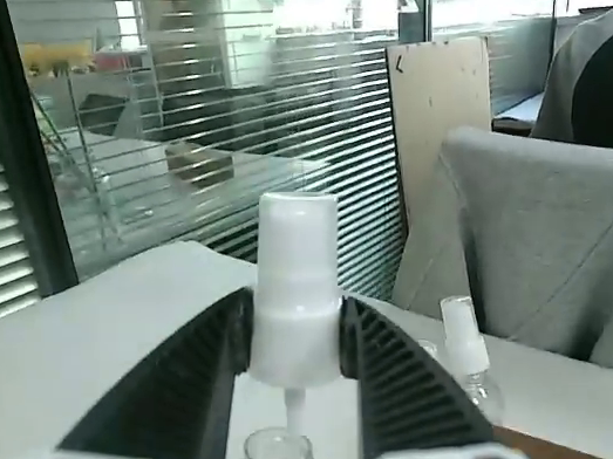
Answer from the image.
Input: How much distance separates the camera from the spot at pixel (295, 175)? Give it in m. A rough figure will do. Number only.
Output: 1.07
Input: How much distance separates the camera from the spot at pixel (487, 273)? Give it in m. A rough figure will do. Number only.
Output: 0.56
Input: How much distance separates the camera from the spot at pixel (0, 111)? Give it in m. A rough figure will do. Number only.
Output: 0.61
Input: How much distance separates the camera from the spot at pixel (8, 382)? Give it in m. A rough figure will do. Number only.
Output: 0.54
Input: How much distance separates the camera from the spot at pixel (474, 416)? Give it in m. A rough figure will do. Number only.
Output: 0.09
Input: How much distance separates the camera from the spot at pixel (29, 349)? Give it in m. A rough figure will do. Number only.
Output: 0.59
